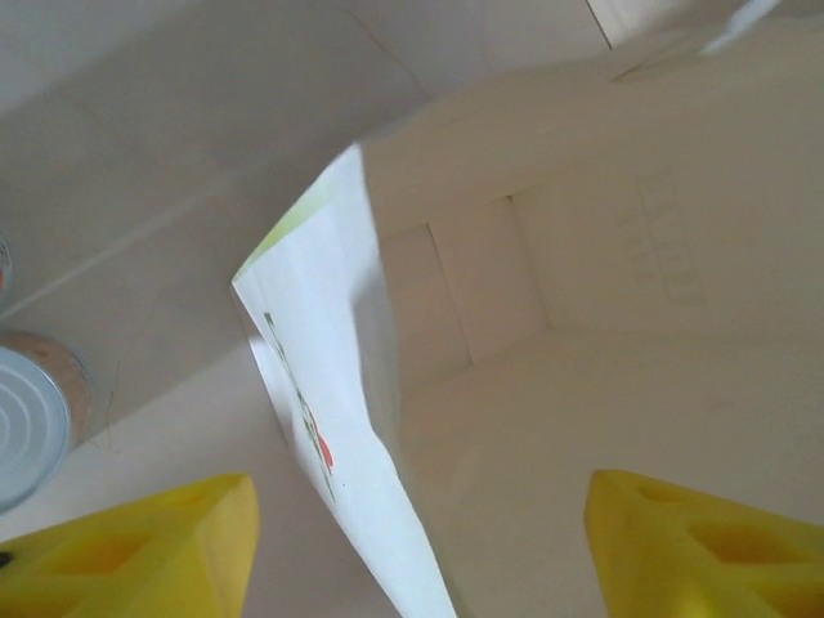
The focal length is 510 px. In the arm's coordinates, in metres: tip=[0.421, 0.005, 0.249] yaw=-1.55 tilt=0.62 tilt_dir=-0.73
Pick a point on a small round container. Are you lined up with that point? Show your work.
Small round container: at (44, 392)
Spot straight below the gripper: (252, 366)
Offset right in the picture ≈ -0.093 m
Offset up in the picture ≈ 0.001 m
Picture right, in the arm's axes = (cos(yaw), sin(yaw)) = (cos(-1.55), sin(-1.55)) = (0.021, -1.000)
Picture up, in the arm's axes = (-sin(yaw), cos(yaw)) = (1.000, 0.021)
Move = offset right × picture right + offset up × picture up = -0.093 × (0.021, -1.000) + 0.001 × (1.000, 0.021) = (-0.001, 0.093) m
Goal = tip + move = (0.421, 0.005) + (-0.001, 0.093) = (0.420, 0.098) m
Distance to move = √((-0.001)² + 0.093²) = 0.093 m
Lined up (within 0.02 m)? 0.093 ≥ 0.02, so no
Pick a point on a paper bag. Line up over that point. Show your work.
Paper bag: at (580, 247)
Spot straight below the gripper: (252, 366)
Offset right in the picture ≈ 0.197 m
Offset up in the picture ≈ 0.070 m
Picture right, in the arm's axes = (cos(yaw), sin(yaw)) = (cos(-1.55), sin(-1.55)) = (0.021, -1.000)
Picture up, in the arm's axes = (-sin(yaw), cos(yaw)) = (1.000, 0.021)
Move = offset right × picture right + offset up × picture up = 0.197 × (0.021, -1.000) + 0.070 × (1.000, 0.021) = (0.074, -0.196) m
Goal = tip + move = (0.421, 0.005) + (0.074, -0.196) = (0.495, -0.191) m
Distance to move = √(0.074² + (-0.196)²) = 0.210 m
Lined up before moving (within 0.02 m)? 0.210 ≥ 0.02, so no
